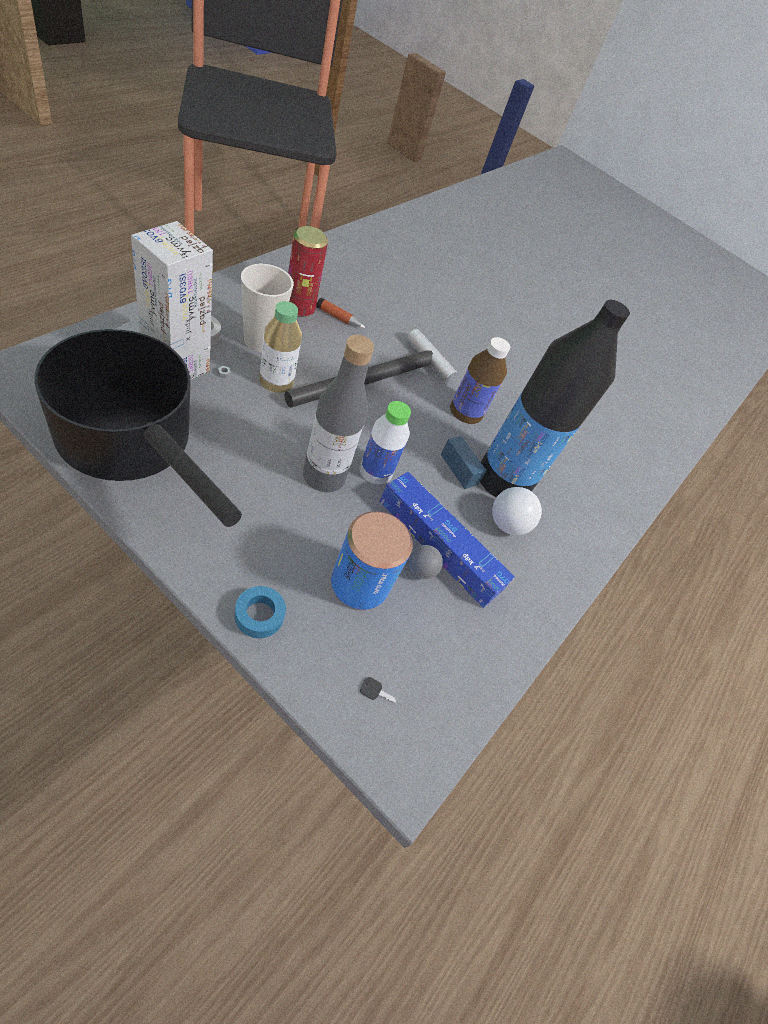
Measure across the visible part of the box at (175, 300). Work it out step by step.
Physical size ≈ 9.6 cm
Edge pixels: (137, 304), (211, 297)
Apparent size = sqrt((211 - 137)^2 + (304 - 297)^2) = 74 px
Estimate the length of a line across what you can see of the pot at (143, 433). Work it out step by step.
Physical size ≈ 15.6 cm
Edge pixels: (66, 462), (189, 417)
Apparent size = sqrt((189 - 66)^2 + (462 - 417)^2) = 131 px
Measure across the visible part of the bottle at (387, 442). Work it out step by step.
Physical size ≈ 4.6 cm
Edge pixels: (370, 436), (403, 448)
Apparent size = sqrt((403 - 370)^2 + (448 - 436)^2) = 35 px
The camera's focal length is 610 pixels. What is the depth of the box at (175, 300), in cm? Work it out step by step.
Depth = focal length * physical size / apparent size = 610 * 9.6 / 74 = 79.1 cm
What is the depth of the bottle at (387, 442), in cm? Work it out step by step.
Depth = focal length * physical size / apparent size = 610 * 4.6 / 35 = 80.2 cm
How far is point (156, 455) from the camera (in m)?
0.745
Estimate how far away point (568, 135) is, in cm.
169.7
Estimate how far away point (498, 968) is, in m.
1.120
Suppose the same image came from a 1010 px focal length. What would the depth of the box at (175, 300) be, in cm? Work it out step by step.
Depth = focal length * physical size / apparent size = 1010 * 9.6 / 74 = 131.0 cm
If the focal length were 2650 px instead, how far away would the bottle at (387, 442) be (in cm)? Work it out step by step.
Depth = focal length * physical size / apparent size = 2650 * 4.6 / 35 = 348.3 cm
